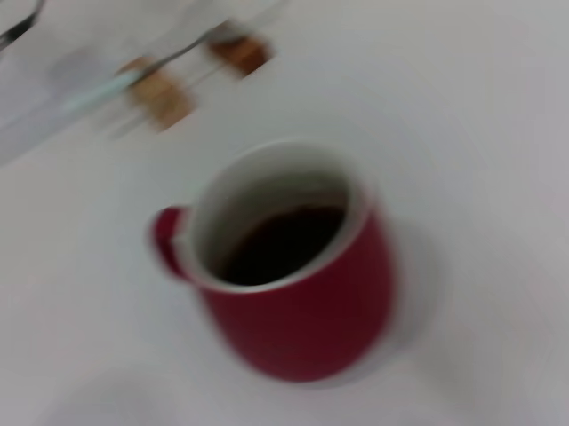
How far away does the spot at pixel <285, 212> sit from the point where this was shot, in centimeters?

About 26.3 centimeters from the camera.

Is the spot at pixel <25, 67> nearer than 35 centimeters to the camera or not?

no

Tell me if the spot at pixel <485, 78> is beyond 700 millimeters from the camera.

no

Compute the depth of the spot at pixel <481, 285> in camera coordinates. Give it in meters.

It's 0.269 meters away.

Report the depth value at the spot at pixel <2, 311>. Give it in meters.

0.345 meters or so.

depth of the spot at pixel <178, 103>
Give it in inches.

Maybe 16.1 inches.

